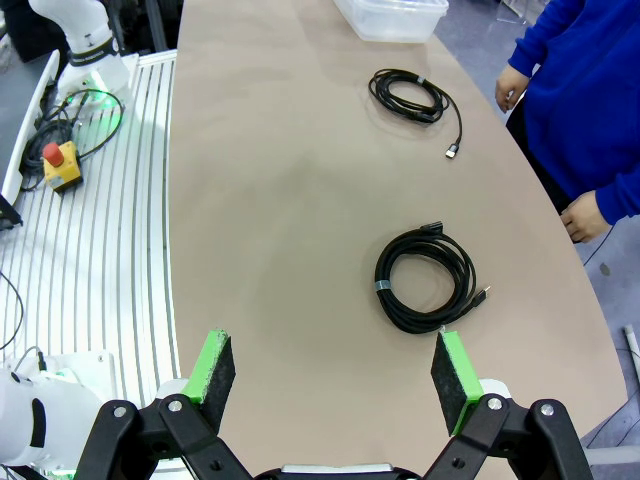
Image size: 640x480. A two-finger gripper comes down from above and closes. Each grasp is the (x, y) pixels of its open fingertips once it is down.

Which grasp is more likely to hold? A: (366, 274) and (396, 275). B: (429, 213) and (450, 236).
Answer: A

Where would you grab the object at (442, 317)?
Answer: [[438, 293], [468, 326]]

